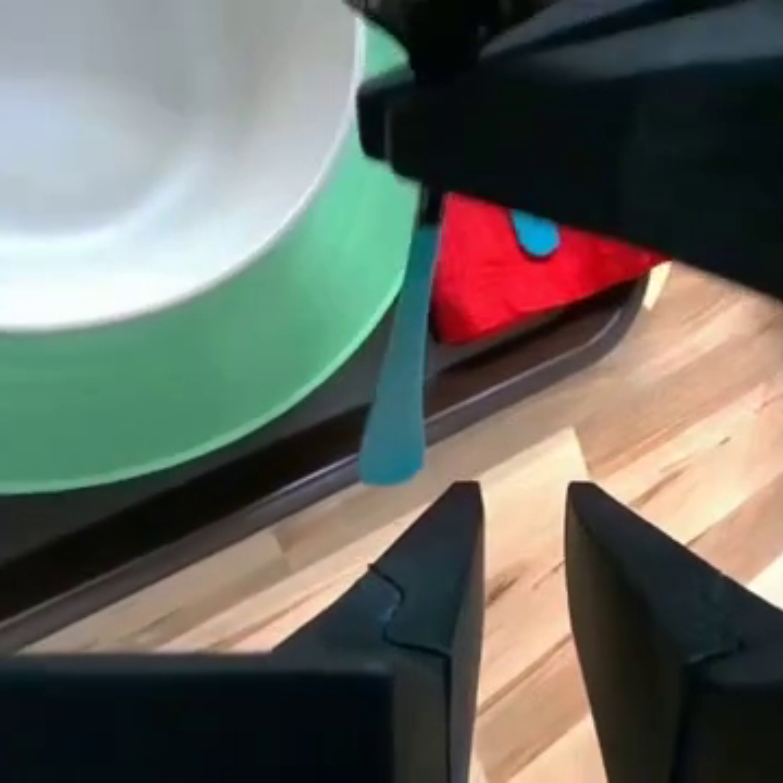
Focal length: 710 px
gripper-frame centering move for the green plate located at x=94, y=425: Left by 4.7 inches, down by 0.9 inches.
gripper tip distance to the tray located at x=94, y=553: 6.7 inches.
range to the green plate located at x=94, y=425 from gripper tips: 6.1 inches.
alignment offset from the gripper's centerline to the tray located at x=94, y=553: Left by 5.0 inches, down by 2.6 inches.
